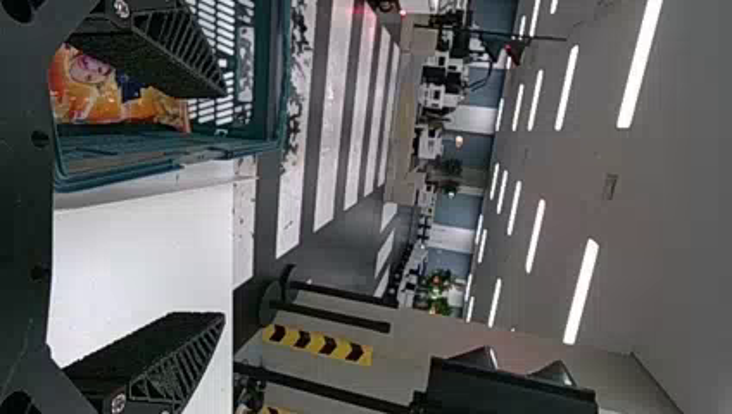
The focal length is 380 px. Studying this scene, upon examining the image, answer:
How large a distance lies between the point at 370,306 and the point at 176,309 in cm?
278.5

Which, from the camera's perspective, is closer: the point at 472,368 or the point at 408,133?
the point at 472,368

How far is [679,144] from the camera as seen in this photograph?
2.69m

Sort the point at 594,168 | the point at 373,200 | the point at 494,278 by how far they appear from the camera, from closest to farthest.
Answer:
the point at 594,168, the point at 373,200, the point at 494,278

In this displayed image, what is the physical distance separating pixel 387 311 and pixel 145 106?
2984mm

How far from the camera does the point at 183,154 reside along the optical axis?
1.047ft

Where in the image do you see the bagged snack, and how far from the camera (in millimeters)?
[83, 92], 330 millimeters

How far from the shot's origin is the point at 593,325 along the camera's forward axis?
3535mm

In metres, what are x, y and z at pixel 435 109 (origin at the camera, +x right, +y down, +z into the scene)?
(1.748, -2.405, 9.382)

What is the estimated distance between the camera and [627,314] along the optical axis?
2995mm

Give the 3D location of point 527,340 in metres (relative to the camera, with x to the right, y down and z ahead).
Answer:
(1.253, 1.055, 2.893)

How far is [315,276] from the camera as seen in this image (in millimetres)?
3624

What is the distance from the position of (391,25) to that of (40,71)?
18.503ft

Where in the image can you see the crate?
[164,150]

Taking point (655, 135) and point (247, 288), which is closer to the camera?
point (247, 288)

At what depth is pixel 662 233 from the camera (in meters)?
2.72

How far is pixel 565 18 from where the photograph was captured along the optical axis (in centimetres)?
649.6

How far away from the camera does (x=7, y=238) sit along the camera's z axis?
0.373 feet

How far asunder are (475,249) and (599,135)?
8.29m
